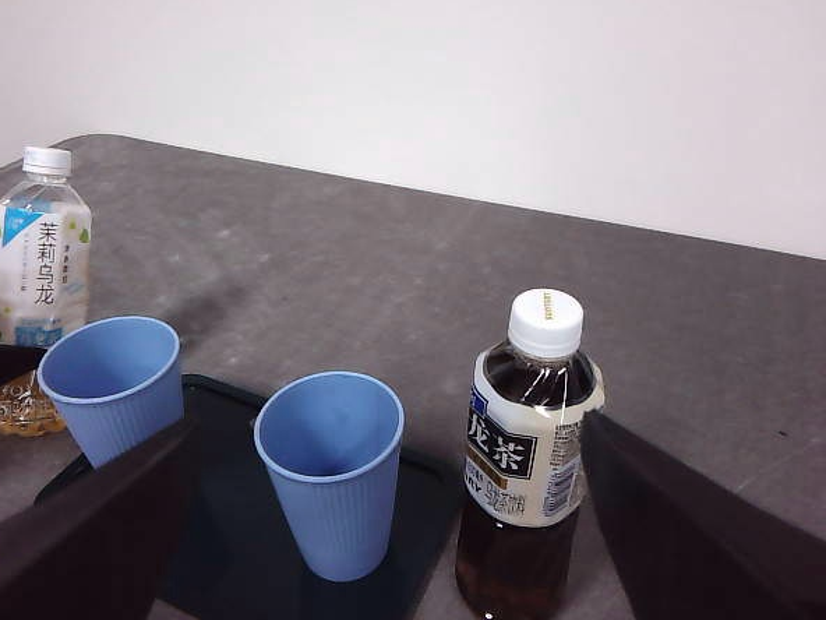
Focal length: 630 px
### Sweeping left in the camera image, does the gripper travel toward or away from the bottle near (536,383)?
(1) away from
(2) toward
(1) away from

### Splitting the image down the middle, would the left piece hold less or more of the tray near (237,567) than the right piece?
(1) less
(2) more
(2) more

